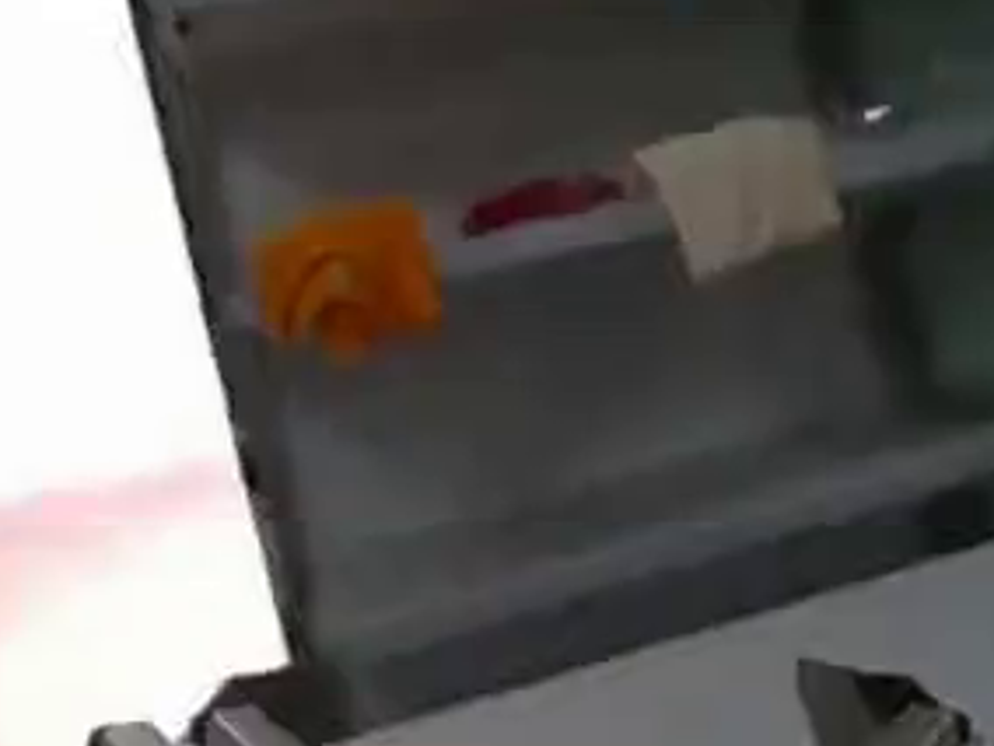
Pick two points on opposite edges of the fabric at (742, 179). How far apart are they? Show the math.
True span ≈ 15.2 cm
Opposite edges: (724, 125), (767, 254)
Span in pixels = √((767 − 724)² + (254 − 125)²) = 136 px
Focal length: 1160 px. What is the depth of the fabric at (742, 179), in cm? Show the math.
Depth = focal length × true span / span in pixels = 1160 × 15.2 / 136 = 129.6 cm
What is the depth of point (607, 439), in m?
1.64
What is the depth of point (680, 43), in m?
1.69
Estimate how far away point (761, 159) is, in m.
1.29
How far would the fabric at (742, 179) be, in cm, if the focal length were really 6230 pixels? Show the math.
Depth = focal length × true span / span in pixels = 6230 × 15.2 / 136 = 696.3 cm
